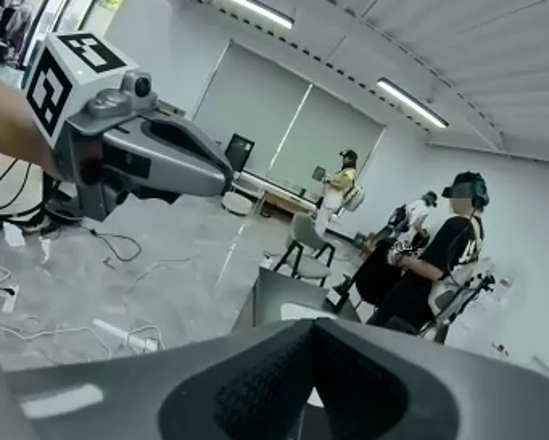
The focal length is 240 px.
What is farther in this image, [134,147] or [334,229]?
[334,229]

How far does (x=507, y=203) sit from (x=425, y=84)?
7.104 feet

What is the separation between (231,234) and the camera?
332.5 centimetres

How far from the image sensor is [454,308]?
3.476 feet

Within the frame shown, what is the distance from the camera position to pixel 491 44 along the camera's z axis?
4.425 feet

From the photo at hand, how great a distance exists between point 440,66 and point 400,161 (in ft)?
9.945

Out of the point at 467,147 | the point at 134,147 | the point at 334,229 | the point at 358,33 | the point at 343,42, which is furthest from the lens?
the point at 334,229

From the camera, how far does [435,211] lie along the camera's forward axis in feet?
13.367

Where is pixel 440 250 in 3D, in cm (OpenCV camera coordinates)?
(88.6, 18.3, 113.8)

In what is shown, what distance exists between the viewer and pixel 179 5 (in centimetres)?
389.3

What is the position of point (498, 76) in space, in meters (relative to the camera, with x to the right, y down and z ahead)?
(2.325, -1.496, 1.665)

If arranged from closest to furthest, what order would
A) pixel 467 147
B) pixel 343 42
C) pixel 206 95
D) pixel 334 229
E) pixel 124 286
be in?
1. pixel 124 286
2. pixel 343 42
3. pixel 467 147
4. pixel 206 95
5. pixel 334 229

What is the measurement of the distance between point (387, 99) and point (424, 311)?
4656 mm

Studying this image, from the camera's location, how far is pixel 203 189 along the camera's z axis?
0.213 meters

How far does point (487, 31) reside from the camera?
1256 mm

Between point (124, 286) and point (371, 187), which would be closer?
point (124, 286)

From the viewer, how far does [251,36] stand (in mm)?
4173

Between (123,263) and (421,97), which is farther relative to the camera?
(421,97)

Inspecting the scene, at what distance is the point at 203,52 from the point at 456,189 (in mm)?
5171

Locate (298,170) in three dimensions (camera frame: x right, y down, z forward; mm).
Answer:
(509, -1076, 5174)

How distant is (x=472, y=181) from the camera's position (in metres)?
1.117

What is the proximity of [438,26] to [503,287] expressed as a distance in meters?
3.091

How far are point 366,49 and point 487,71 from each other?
1.732 metres
